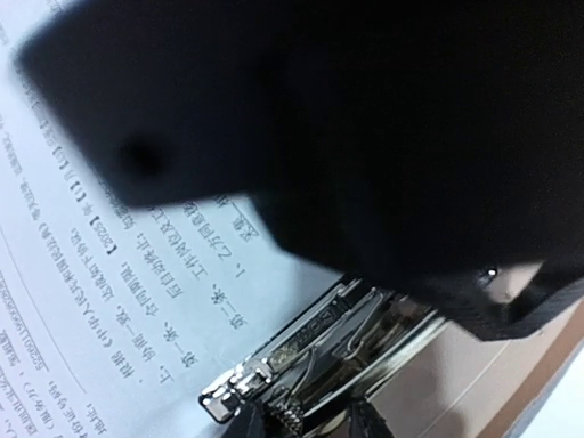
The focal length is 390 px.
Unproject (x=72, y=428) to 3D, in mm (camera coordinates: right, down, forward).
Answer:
(-70, 66, 97)

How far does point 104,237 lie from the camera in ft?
0.368

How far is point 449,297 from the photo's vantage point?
0.071 metres

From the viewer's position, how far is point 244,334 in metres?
0.104

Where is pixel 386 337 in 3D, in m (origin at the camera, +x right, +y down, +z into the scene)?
(0.026, 0.033, 0.102)

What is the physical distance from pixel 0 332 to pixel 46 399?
0.095 feet

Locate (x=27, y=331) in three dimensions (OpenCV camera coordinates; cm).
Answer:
(-8.8, 3.8, 10.5)

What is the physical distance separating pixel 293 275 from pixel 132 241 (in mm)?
50

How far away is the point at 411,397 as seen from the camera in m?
0.101

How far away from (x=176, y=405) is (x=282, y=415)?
1.21 inches

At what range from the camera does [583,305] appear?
0.342 feet

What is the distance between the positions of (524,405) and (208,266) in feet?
0.353

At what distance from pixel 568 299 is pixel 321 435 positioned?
71mm

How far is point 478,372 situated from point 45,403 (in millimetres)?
137

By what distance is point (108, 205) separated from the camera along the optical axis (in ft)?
0.376

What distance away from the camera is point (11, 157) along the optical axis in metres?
0.119

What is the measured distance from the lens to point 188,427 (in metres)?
0.098

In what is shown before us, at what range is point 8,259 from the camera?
11.1 cm
